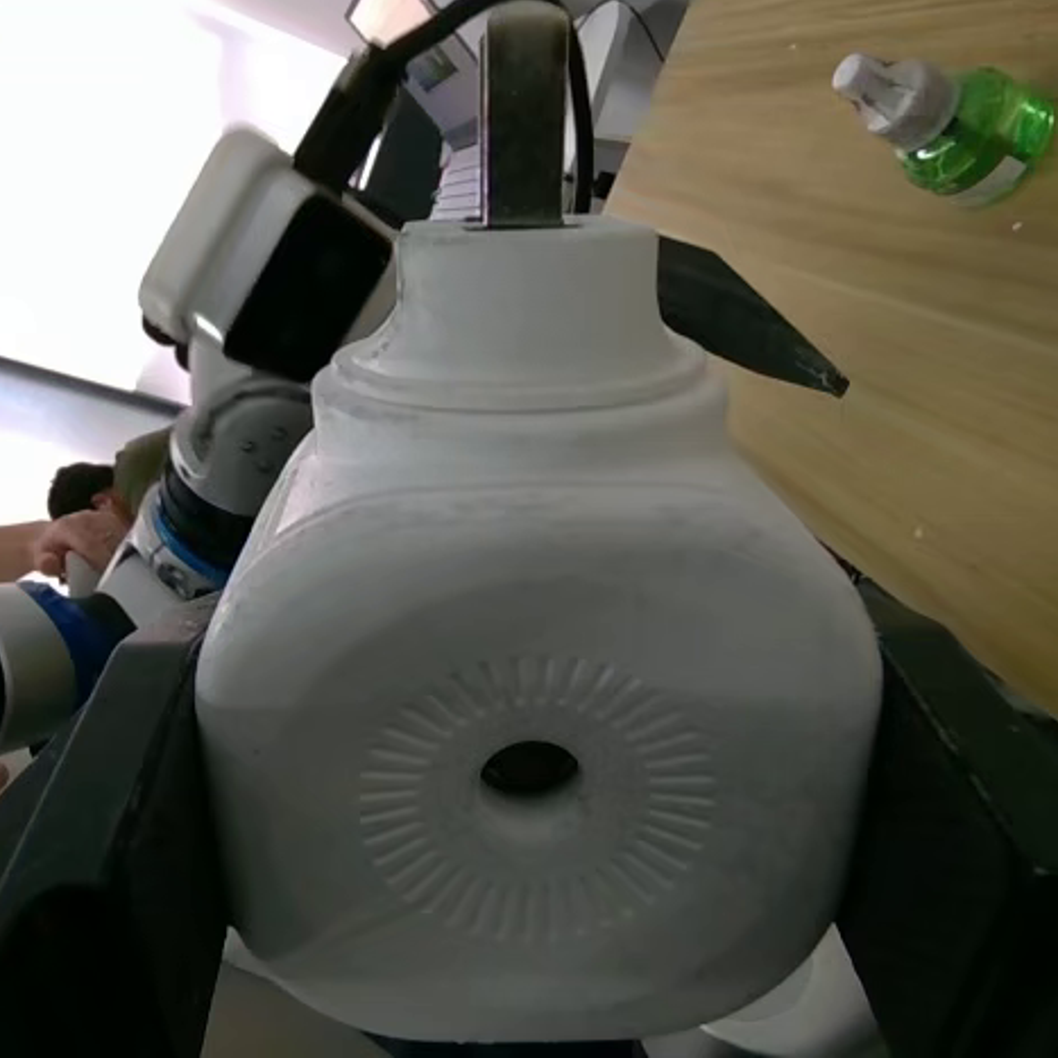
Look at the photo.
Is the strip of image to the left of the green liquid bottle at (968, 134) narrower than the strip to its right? No.
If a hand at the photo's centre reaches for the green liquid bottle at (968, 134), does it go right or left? Right.
